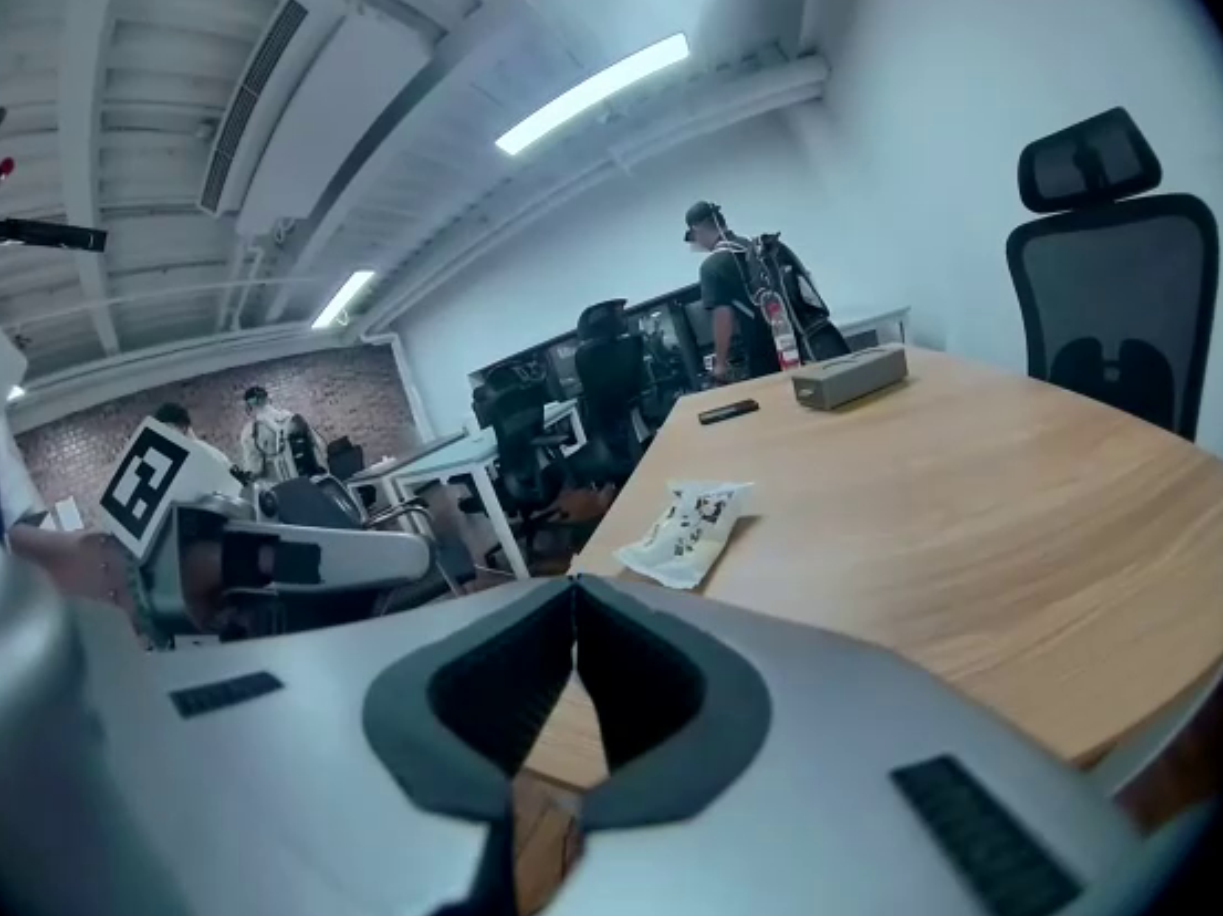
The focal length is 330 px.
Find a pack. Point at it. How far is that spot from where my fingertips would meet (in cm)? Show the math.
Where the fingertips would meet: pixel (554, 575), depth ≈ 10.7 cm
Pack: pixel (686, 532), depth ≈ 34.4 cm
Ahead = object depth - fingertip depth = 34.4 - 10.7 = 23.7 cm
Right of the fingertips ≈ 12.8 cm
Down from the fingertips ≈ 7.1 cm
Total distance = sqrt(ahead^2 + right^2 + down^2) = sqrt(23.7^2 + 12.8^2 + 7.1^2) = 27.9 cm
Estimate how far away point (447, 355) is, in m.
4.307
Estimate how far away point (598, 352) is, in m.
1.429
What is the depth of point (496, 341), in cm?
390.9
